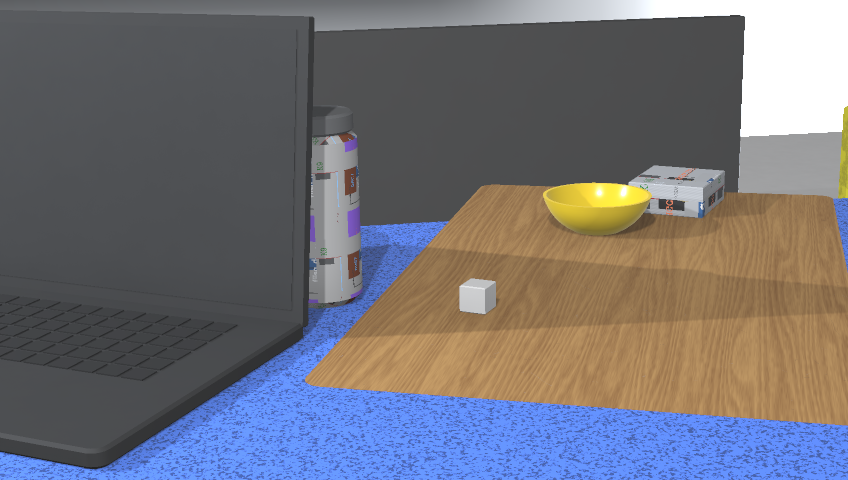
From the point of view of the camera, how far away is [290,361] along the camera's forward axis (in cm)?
86.9

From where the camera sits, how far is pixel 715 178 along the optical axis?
1236mm

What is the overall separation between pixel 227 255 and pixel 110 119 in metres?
0.14

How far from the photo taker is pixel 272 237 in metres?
0.91

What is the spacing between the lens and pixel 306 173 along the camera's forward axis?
89.3 cm

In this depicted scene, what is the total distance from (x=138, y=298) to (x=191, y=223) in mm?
75

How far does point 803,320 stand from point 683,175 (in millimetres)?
346

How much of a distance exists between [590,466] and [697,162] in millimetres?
935

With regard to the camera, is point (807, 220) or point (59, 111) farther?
point (807, 220)

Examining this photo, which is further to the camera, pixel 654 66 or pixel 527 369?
pixel 654 66

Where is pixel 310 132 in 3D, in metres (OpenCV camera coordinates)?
(-0.077, -0.073, 0.894)

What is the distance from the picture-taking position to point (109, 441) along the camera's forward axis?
72.1 cm

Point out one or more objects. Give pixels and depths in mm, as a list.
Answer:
- cube [477,296]: 951 mm

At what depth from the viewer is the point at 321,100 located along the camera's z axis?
149.8 centimetres

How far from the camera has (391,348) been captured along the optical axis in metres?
0.89

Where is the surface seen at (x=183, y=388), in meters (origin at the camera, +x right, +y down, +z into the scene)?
(-0.146, 0.090, 0.795)

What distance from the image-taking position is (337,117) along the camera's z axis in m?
0.94

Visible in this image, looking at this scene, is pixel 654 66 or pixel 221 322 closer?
pixel 221 322
